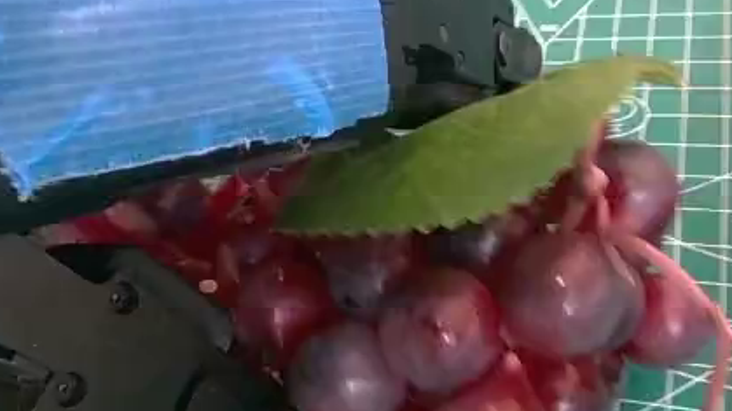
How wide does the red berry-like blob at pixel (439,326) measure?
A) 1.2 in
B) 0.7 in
B
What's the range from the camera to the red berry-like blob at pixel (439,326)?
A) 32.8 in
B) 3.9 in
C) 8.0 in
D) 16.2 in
B
